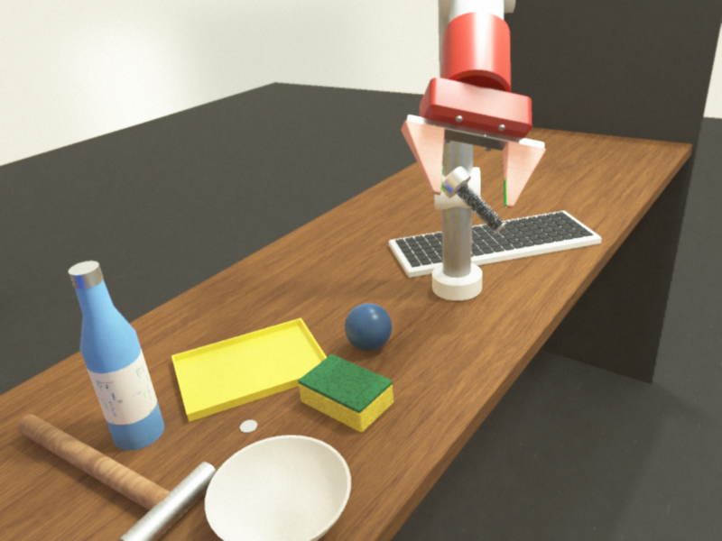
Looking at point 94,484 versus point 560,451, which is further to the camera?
point 560,451

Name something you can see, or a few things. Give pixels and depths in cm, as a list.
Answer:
- tray (245,368): 83.8 cm
- keyboard (500,244): 107.8 cm

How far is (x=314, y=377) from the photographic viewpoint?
0.76 meters

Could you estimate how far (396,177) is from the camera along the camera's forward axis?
1471mm

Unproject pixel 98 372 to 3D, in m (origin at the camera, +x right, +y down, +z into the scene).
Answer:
(-0.288, 0.112, 0.664)

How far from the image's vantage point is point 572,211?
121.6 centimetres

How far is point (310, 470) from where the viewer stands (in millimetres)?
651

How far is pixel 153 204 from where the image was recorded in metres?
3.59

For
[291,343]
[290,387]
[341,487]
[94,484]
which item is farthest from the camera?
[291,343]

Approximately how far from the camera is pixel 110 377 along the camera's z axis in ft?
2.19

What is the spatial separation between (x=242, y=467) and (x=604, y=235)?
78.8 cm

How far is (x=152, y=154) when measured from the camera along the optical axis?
4513 mm

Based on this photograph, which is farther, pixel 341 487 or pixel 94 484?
pixel 94 484

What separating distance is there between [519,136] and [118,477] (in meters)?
0.54

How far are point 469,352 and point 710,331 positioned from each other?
1.63 meters

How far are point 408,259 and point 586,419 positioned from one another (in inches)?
39.93

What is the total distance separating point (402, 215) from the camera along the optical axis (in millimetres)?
1263

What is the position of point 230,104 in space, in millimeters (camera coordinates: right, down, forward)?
(-1255, -1603, 5821)
